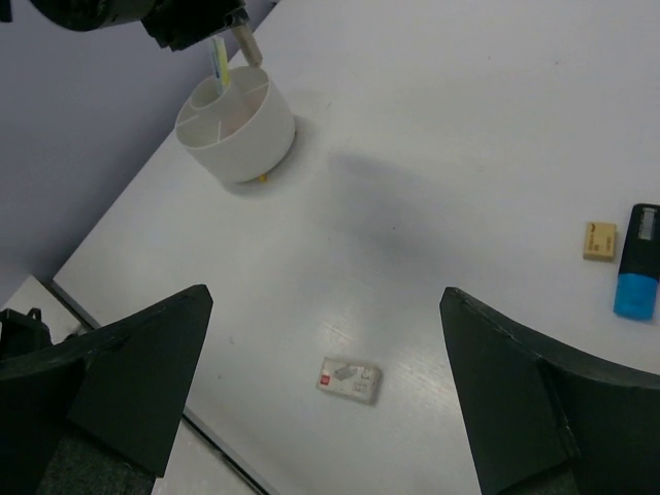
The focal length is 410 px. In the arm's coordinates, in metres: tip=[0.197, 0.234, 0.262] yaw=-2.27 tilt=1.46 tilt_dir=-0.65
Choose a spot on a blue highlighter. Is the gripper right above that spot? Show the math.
Blue highlighter: pixel (640, 258)
Where the gripper would land: (452, 415)
Error right in the image: about 0.170 m
Error up in the image: about 0.104 m
Image right, in the arm's axes = (cos(yaw), sin(yaw)) = (cos(-2.27), sin(-2.27)) = (-0.644, -0.765)
Image up, in the arm's axes = (-sin(yaw), cos(yaw)) = (0.765, -0.644)
Move = error right * image right + error up * image up = 0.170 * (-0.644, -0.765) + 0.104 * (0.765, -0.644) = (-0.030, -0.197) m
Target = tip + move = (0.197, 0.234) + (-0.030, -0.197) = (0.167, 0.037) m
Distance to move = sqrt((-0.030)^2 + (-0.197)^2) = 0.199 m
Lined up (within 0.02 m)? 0.199 >= 0.02, so no
